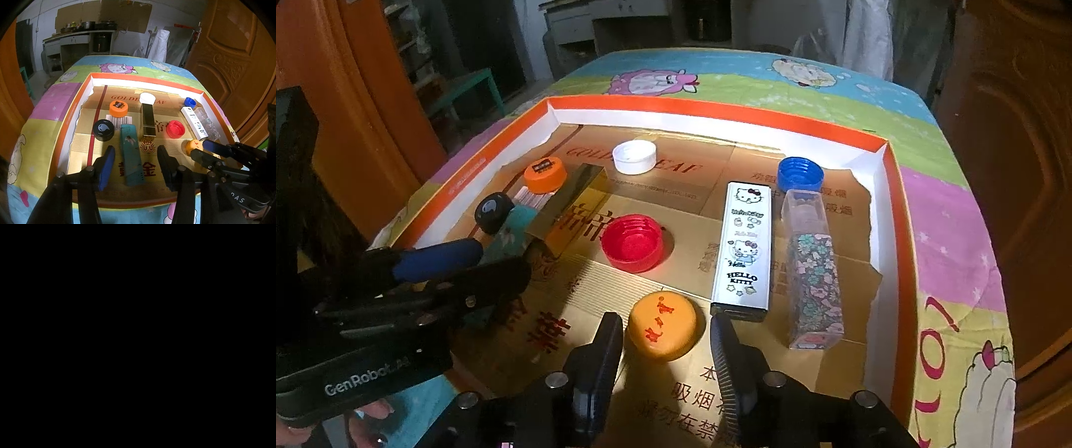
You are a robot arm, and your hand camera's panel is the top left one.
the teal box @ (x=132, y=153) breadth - 2.1 cm
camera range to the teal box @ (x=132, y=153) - 12.2 cm
